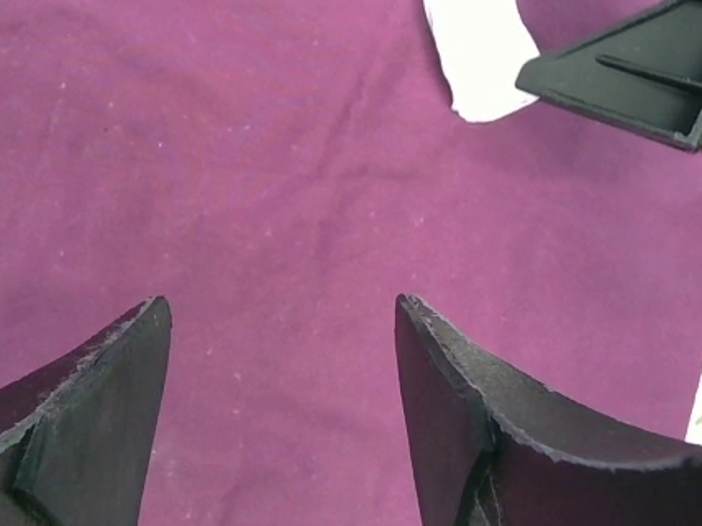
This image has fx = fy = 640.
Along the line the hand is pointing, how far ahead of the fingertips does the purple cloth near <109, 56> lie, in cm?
12.0 cm
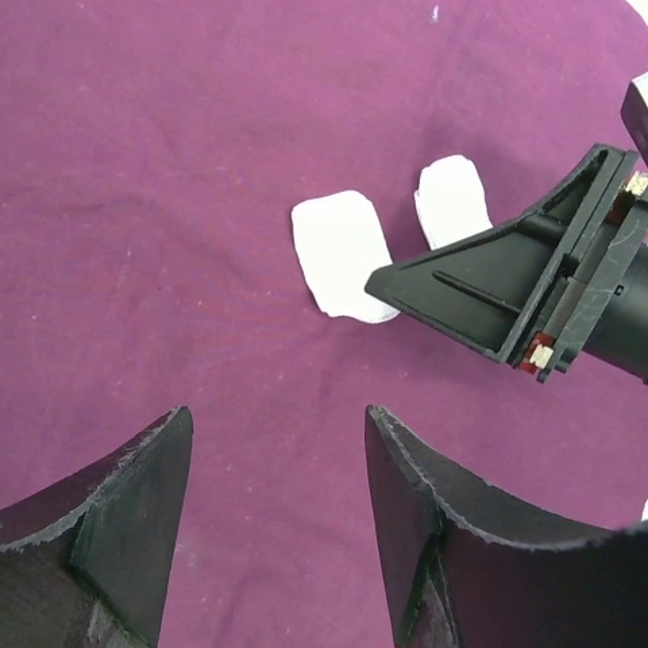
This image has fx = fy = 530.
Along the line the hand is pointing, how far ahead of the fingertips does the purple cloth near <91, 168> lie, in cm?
13.7 cm
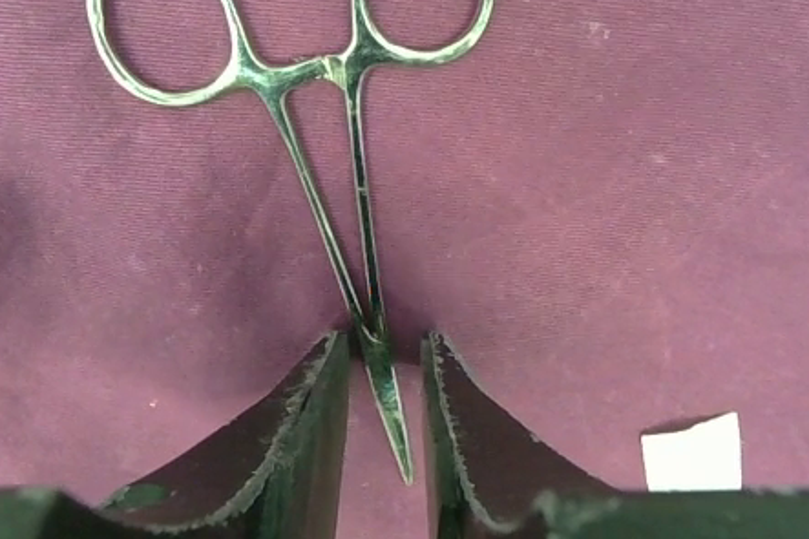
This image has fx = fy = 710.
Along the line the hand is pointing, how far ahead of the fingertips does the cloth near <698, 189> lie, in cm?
1.8 cm
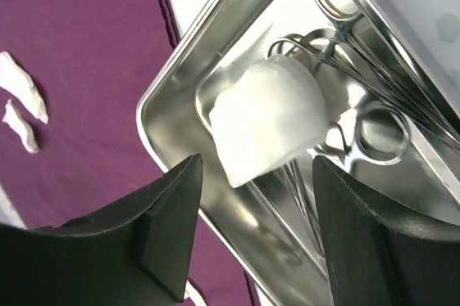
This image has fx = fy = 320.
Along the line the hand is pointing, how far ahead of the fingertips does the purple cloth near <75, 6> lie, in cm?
14.5 cm
